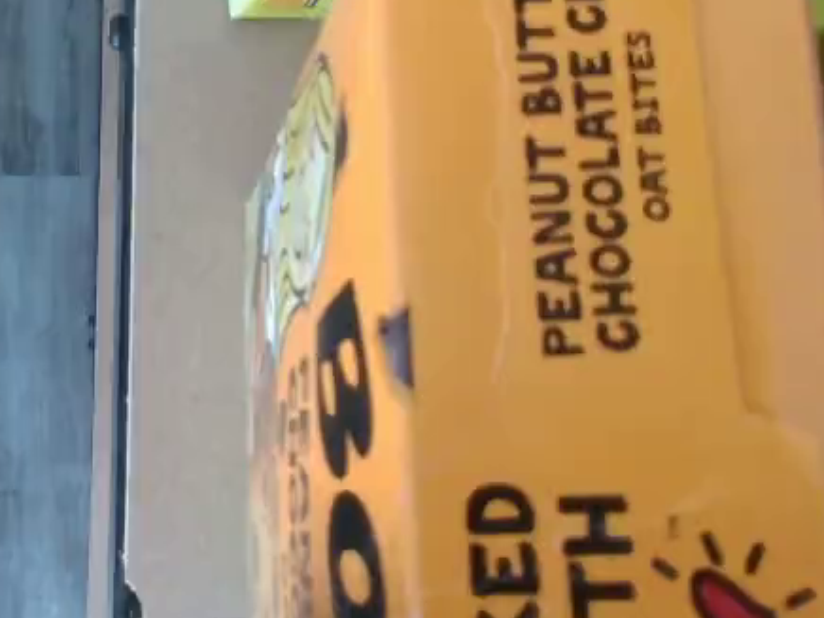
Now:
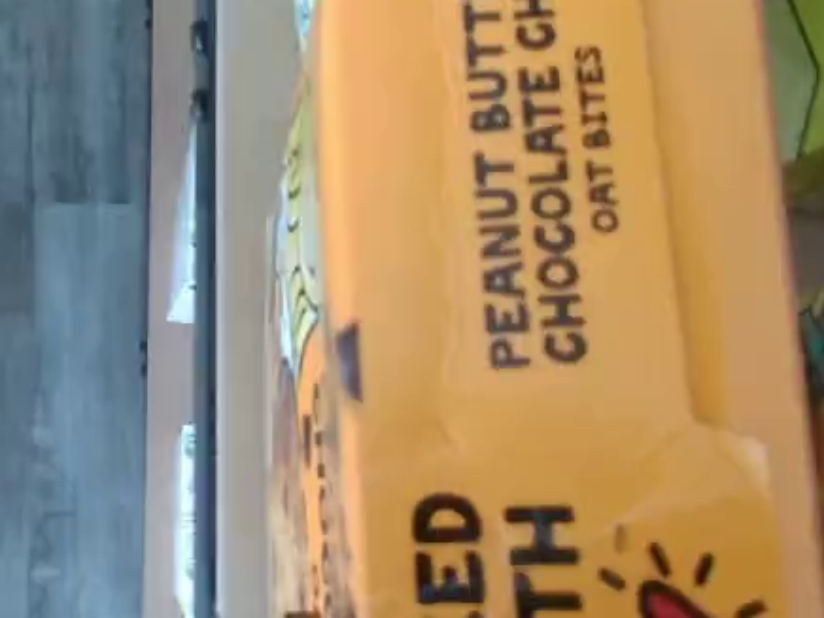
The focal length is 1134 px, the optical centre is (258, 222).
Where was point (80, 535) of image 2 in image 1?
[26, 514]
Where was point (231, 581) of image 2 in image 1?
[137, 531]
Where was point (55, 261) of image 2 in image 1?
[2, 235]
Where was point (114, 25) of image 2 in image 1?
out of view
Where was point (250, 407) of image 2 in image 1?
[160, 347]
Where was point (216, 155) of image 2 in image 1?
[130, 83]
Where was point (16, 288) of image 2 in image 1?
out of view
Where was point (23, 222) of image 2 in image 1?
out of view
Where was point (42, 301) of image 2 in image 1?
out of view
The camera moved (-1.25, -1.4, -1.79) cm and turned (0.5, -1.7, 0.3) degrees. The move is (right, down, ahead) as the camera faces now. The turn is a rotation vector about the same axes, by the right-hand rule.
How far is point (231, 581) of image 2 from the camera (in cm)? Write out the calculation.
In image 1: (137, 531)
Lens distortion: small
With the camera's turn undone = (137, 531) rotated by (-0.5, 1.7, -0.3) degrees = (172, 541)
Shift in x = 172 − 231 = -59 px
Pixels from centre = 172 − 258 = -86 px
Depth = (focal length × move right − pixels from centre × move ahead) ÷ shift = (1134 × (-1.25) − (-86) × (-1.79)) ÷ (-59) = (-1417.5 − 153.94) ÷ (-59) = -1571.44 ÷ (-59) = 26.6 cm
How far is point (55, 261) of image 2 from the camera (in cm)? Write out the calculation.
In image 1: (2, 235)
Lens distortion: small
With the camera's turn undone = (2, 235) rotated by (-0.5, 1.7, -0.3) degrees = (37, 246)
Shift in x = 37 − 55 = -18 px
Pixels from centre = 37 − 258 = -221 px
Depth = (focal length × move right − pixels from centre × move ahead) ÷ shift = (1134 × (-1.25) − (-221) × (-1.79)) ÷ (-18) = (-1417.5 − 395.59) ÷ (-18) = -1813.09 ÷ (-18) = 100.7 cm
